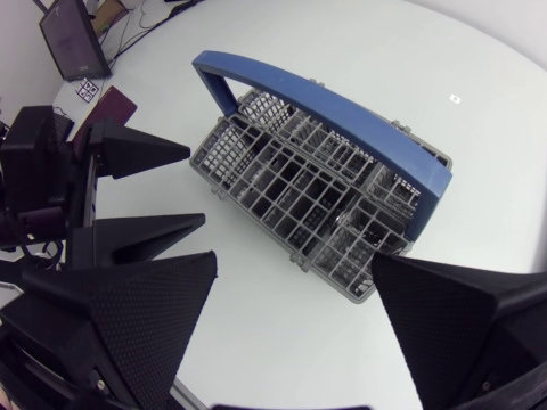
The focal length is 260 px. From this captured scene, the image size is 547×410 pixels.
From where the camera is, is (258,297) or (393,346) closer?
(393,346)

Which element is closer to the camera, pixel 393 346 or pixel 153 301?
pixel 153 301

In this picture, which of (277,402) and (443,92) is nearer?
(277,402)

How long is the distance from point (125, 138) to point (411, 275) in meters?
0.207

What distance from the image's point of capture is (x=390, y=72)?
0.362m

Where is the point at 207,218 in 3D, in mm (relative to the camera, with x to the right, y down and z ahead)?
(-98, 20, 378)

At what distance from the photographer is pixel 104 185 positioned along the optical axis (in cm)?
48.6

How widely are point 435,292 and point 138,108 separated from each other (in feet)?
2.129

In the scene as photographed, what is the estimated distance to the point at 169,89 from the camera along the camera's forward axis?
1.680 feet

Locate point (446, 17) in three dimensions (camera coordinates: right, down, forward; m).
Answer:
(0.375, -0.417, 0.364)

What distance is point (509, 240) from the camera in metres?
0.236

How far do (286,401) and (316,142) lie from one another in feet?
1.046

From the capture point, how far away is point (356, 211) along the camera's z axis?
0.199 metres

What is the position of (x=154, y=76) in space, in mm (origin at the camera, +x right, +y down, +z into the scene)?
(-312, -320, 555)

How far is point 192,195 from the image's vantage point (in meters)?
0.399

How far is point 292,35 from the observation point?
45.3cm

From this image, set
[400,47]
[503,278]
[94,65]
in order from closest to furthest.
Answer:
[503,278]
[400,47]
[94,65]

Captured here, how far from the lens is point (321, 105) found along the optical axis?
12.1 centimetres

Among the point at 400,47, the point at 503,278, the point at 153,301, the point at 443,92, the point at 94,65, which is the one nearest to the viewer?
the point at 503,278

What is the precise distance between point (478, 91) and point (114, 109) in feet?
2.699

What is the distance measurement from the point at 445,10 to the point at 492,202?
1.539ft

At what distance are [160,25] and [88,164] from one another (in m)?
0.821

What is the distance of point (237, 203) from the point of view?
0.230m
